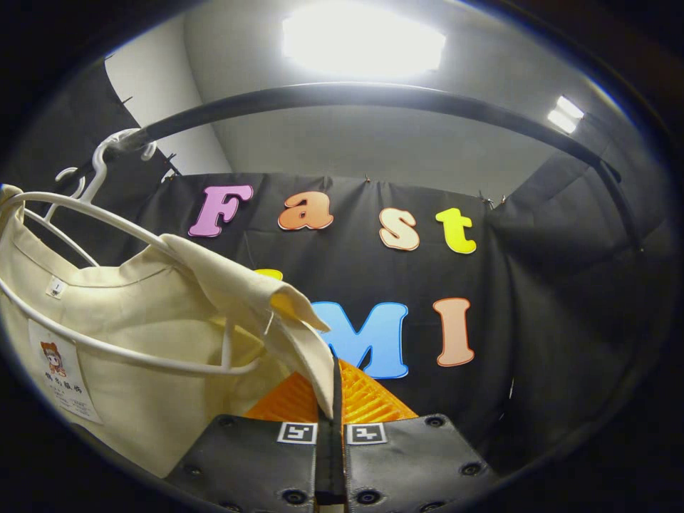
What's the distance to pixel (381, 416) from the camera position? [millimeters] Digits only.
75
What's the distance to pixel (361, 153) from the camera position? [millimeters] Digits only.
2038
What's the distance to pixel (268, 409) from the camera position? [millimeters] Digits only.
79
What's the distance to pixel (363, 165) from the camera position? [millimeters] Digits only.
2182
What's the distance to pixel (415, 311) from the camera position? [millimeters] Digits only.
699
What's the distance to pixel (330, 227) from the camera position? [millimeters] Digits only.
868
